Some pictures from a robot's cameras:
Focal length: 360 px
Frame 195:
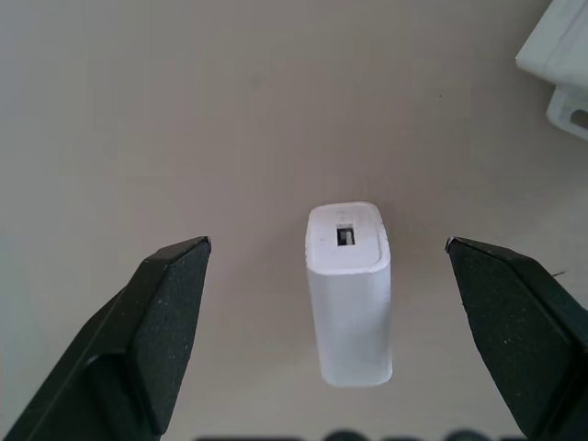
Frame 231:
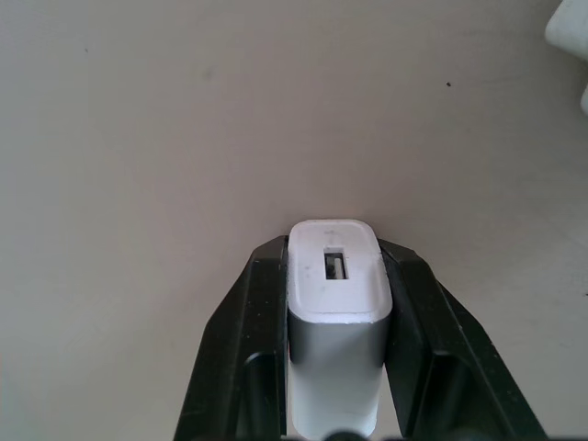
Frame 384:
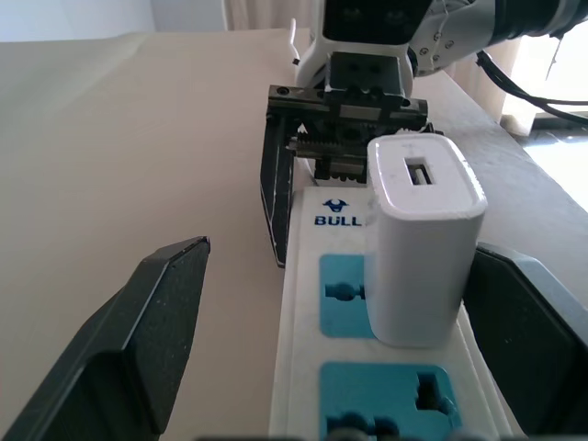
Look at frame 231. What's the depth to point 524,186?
Roughly 9.1 cm from the viewpoint.

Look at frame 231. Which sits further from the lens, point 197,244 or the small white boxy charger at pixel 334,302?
Point 197,244 lies farther out.

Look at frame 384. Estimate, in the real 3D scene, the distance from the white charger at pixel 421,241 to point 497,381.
Best guess: 3.6 cm.

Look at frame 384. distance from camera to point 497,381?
Maybe 7.9 cm.

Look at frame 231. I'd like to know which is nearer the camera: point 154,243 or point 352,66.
Pretty sure it's point 352,66.

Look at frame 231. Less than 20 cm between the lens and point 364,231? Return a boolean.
true

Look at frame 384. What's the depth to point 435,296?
Somewhere near 8.6 cm.

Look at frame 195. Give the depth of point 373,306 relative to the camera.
It's roughly 10.1 cm from the lens.

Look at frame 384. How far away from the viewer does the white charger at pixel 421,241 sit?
8.0 cm.

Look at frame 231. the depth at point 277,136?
Roughly 9.0 cm.

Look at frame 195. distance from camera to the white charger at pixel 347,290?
Estimated at 9.9 cm.

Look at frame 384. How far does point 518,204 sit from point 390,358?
16.6 cm or so.

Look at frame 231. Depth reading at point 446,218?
9.7 cm.

